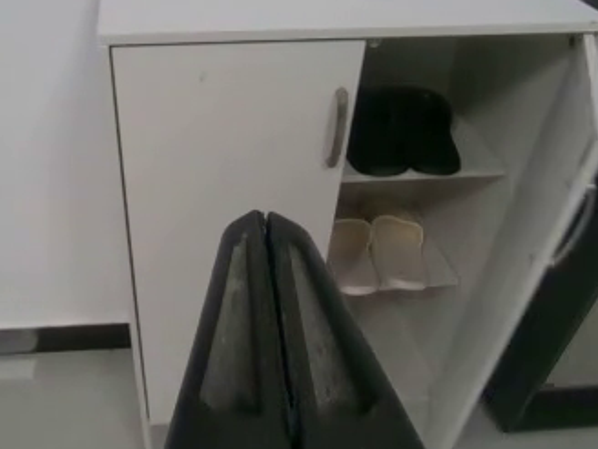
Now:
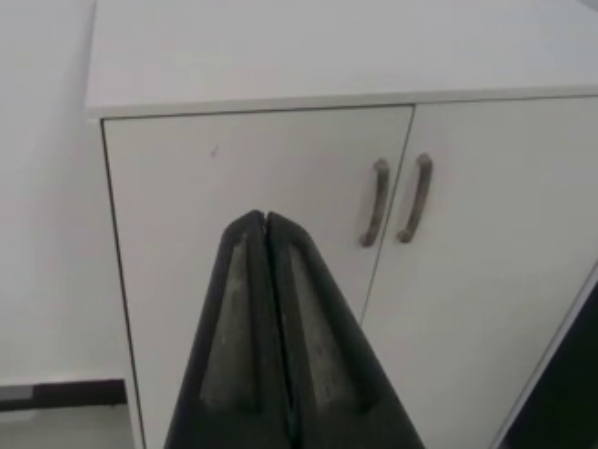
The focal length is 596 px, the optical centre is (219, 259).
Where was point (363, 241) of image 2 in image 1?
[329, 163]
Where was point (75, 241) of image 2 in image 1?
[81, 187]
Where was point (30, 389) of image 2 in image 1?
[37, 332]
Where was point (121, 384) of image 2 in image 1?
[125, 328]
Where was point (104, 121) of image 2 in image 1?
[112, 48]
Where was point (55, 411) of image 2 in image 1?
[60, 354]
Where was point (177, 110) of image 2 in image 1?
[174, 40]
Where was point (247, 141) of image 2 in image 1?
[230, 69]
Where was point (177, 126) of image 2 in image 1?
[173, 55]
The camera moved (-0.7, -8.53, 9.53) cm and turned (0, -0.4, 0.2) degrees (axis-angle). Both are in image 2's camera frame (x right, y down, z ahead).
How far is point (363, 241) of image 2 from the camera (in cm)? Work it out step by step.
In image 1: (329, 163)
Lens distortion: small
Without the rotation = (329, 163) rotated by (0, 0.4, -0.2) degrees = (333, 162)
Parallax in y = 162 − 241 = -79 px
Pixels from centre = 162 − 259 = -97 px
Depth = (focal length × move down − pixels from centre × move ahead) ÷ parallax = (596 × (-8.53) − (-97) × 9.53) ÷ (-79) = (-5083.88 − (-924.41)) ÷ (-79) = -4159.47 ÷ (-79) = 52.7 cm
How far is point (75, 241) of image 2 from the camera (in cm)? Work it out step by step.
In image 1: (81, 187)
Lens distortion: small
Without the rotation = (81, 187) rotated by (0, 0.4, -0.2) degrees = (85, 188)
Parallax in y = 188 − 241 = -53 px
Pixels from centre = 188 − 259 = -71 px
Depth = (focal length × move down − pixels from centre × move ahead) ÷ parallax = (596 × (-8.53) − (-71) × 9.53) ÷ (-53) = (-5083.88 − (-676.63)) ÷ (-53) = -4407.25 ÷ (-53) = 83.2 cm
